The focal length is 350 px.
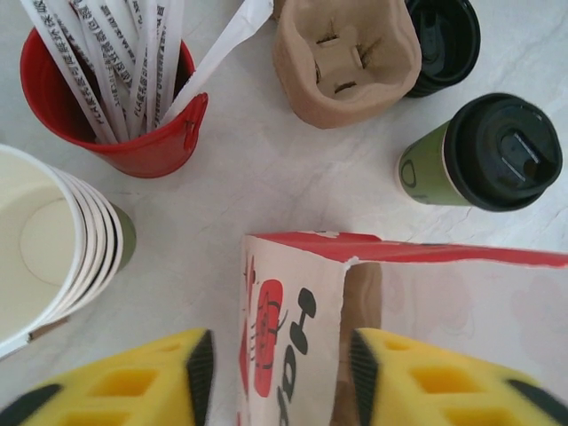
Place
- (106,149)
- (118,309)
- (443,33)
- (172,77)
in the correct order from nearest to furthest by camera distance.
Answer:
(106,149), (172,77), (118,309), (443,33)

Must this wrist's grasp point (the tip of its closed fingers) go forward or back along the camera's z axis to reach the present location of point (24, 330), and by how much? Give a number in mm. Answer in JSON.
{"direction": "forward", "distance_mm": 46}

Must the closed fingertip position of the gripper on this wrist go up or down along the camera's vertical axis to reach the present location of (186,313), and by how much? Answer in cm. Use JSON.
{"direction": "down", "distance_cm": 5.6}

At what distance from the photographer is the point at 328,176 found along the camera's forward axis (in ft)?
1.138

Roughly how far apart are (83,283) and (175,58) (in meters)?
0.146

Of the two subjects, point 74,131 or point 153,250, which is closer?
point 74,131

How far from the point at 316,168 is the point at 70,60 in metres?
0.218

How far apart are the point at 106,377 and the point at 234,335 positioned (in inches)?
10.61

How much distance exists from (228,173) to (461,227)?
25.1cm

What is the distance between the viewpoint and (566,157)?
1.309ft

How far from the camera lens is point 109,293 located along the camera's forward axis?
306 millimetres

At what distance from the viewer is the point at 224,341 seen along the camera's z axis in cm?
32.1

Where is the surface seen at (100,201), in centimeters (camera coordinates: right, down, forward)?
(-10.1, -0.7, 19.6)

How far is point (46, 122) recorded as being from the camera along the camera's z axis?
0.652 feet

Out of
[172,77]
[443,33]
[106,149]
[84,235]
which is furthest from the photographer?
[443,33]

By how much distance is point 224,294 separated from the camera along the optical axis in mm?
324

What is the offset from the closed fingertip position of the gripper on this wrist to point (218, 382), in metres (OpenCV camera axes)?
(-0.056, 0.120, 0.226)

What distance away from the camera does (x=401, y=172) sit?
1.120 feet

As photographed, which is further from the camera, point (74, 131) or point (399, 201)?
point (399, 201)

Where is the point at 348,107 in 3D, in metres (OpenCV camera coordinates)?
(0.052, -0.080, 0.261)

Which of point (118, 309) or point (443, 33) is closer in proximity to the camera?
point (118, 309)

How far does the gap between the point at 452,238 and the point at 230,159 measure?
0.804 feet

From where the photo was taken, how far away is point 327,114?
270mm

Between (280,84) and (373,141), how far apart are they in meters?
0.110

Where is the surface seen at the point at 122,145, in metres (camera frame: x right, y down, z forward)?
(-0.093, -0.040, 0.205)

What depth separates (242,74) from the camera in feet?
1.106

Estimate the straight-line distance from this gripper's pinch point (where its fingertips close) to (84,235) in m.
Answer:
0.107
